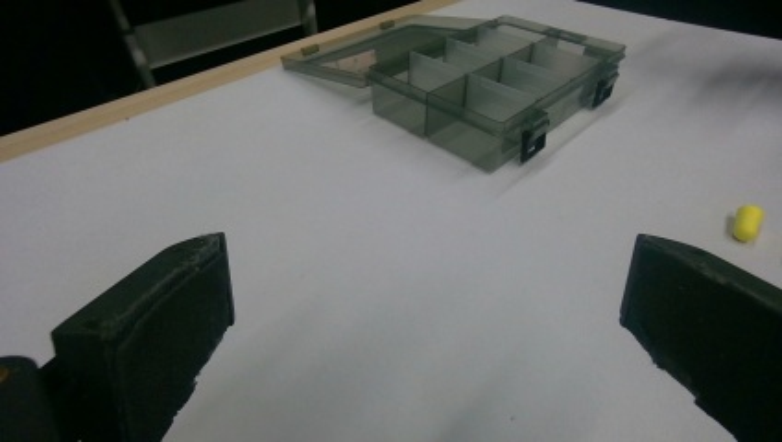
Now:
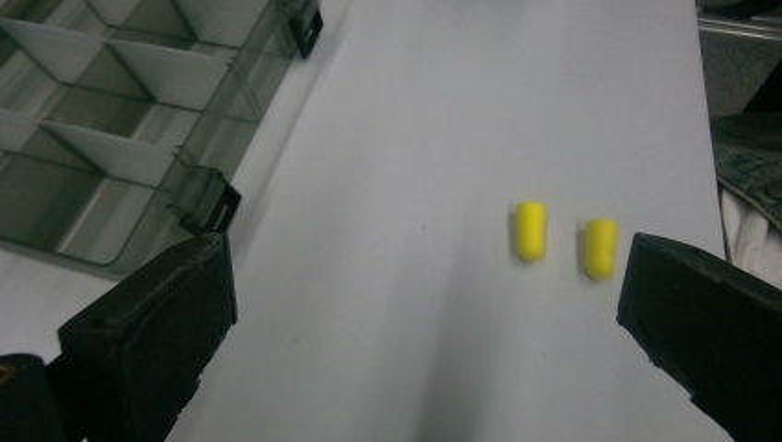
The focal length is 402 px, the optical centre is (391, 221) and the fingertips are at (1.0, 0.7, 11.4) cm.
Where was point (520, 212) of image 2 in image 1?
[741, 209]
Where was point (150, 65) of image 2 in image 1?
[514, 74]
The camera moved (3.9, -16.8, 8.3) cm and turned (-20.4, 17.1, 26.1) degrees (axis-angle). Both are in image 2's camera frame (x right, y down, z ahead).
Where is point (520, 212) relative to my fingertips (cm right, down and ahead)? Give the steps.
In image 1: (741, 209)
Lens distortion: small
Corrected for the turn = (741, 209) rotated by (20.4, -17.1, -26.1) degrees = (535, -47)
Parallax in y = -47 - 212 = -259 px
Pixels from centre = -47 - 221 = -268 px
Depth = (focal length × move down - pixels from centre × move ahead) / parallax = (402 × (-16.8) - (-268) × 8.3) / (-259) = (-6753.6 - (-2224.4)) / (-259) = -4529.2 / (-259) = 17.5 cm
Right of the camera = (x - centre x) × depth / focal length = (520 - 391) × 17.5 / 402 = 5.6 cm
Down from the camera = (y - centre y) × depth / focal length = (212 - 221) × 17.5 / 402 = -0.4 cm
From the fingertips = (right, down, depth) - fingertips = (5.6, -0.4, 17.5) - (1.0, 0.7, 11.4) = (4.6, -1.1, 6.1) cm
Would closing now pinch that exact spot? no
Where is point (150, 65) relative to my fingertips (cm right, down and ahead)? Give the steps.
In image 1: (514, 74)
Lens distortion: small
Corrected for the turn = (514, 74) rotated by (20.4, -17.1, -26.1) degrees = (277, -135)
Parallax in y = -135 - 65 = -200 px
Pixels from centre = -135 - 221 = -356 px
Depth = (focal length × move down - pixels from centre × move ahead) / parallax = (402 × (-16.8) - (-356) × 8.3) / (-200) = (-6753.6 - (-2954.8)) / (-200) = -3798.8 / (-200) = 19.0 cm
Right of the camera ≈ -11.5 cm
Down from the camera ≈ -7.5 cm
From the fingertips = (right, down, depth) - fingertips = (-11.5, -7.5, 19.0) - (1.0, 0.7, 11.4) = (-12.5, -8.2, 7.6) cm
Would closing now pinch that exact spot? no
